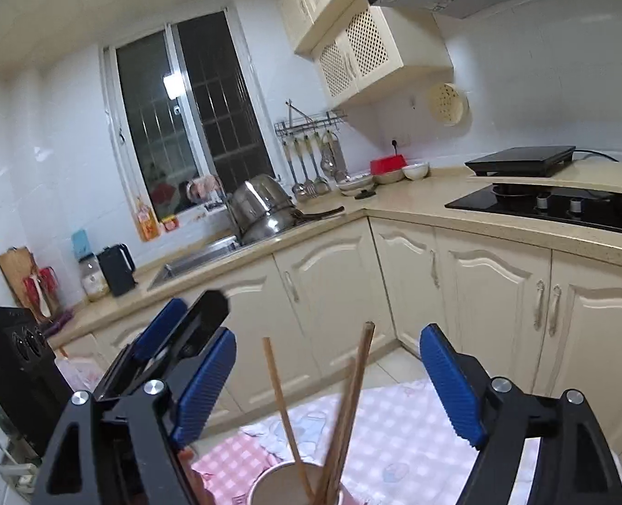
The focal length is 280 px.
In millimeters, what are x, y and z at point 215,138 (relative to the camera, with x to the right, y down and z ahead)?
(-580, -680, 1543)

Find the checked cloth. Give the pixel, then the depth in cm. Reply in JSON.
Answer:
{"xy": [400, 434], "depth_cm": 28.6}

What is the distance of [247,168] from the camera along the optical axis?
1.649 m

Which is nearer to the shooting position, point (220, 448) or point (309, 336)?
point (220, 448)

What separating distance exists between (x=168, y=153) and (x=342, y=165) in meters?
1.071

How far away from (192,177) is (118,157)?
497mm

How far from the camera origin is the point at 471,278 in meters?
0.734

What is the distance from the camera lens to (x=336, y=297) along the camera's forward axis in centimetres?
122.2

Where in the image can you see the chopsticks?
(341, 438)

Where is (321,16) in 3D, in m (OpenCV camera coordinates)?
(0.029, -1.179, 1.055)

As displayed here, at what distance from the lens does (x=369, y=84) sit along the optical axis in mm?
1179

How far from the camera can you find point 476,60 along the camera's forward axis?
86.2 cm

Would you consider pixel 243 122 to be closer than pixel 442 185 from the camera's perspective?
No

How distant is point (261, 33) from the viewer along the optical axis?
1385 mm

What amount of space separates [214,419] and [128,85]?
1964mm

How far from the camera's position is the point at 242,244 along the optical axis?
128.1 centimetres

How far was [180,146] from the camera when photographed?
4.889 ft

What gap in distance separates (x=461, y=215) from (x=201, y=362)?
789mm
